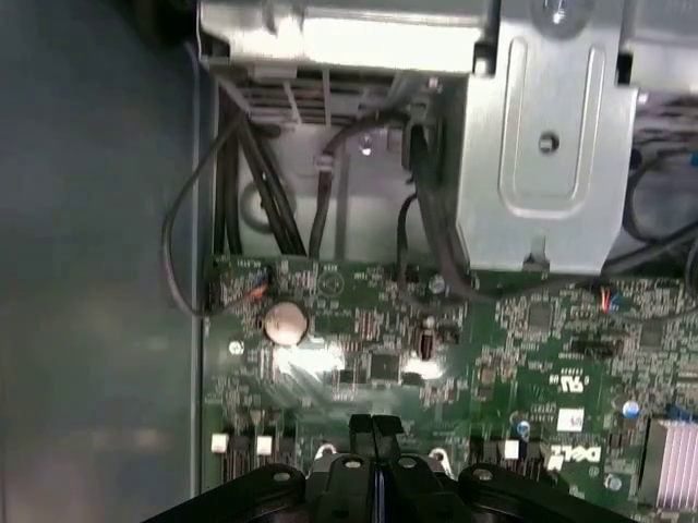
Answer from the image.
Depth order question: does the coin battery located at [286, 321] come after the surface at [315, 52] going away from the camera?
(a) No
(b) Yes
(b) Yes
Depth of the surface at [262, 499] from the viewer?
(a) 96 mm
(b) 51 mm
(a) 96 mm
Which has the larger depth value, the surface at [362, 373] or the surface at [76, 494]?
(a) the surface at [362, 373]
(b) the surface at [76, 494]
(a) the surface at [362, 373]
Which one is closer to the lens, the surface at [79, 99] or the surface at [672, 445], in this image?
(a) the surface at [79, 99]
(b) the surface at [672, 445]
(a) the surface at [79, 99]
